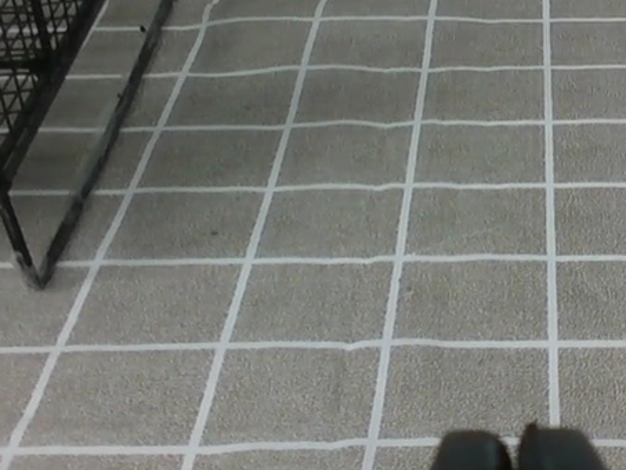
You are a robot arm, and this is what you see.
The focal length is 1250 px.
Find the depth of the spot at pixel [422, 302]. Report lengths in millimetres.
381 millimetres
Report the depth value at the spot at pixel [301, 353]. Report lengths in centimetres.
36.9 centimetres
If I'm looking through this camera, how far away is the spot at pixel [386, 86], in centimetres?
48.2 centimetres
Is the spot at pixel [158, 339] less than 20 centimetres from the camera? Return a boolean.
false
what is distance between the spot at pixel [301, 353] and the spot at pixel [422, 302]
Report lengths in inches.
1.6 inches
